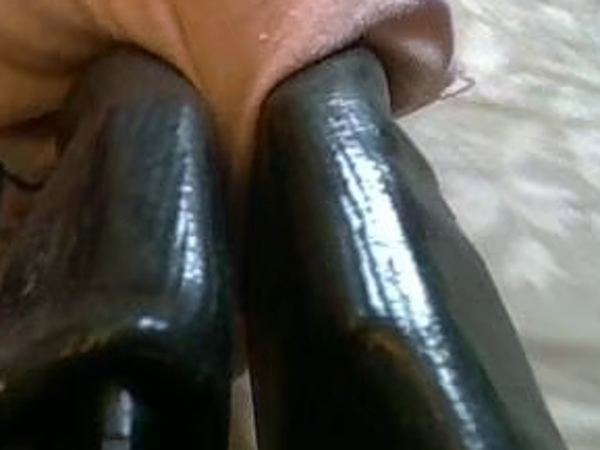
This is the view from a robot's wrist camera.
the spot at pixel x=67, y=69 z distance from camera ... 9.1 centimetres
the spot at pixel x=283, y=69 camera range ... 7.2 centimetres
the spot at pixel x=569, y=322 distance from lens ... 40.8 centimetres
the spot at pixel x=598, y=5 camera depth ... 52.7 centimetres
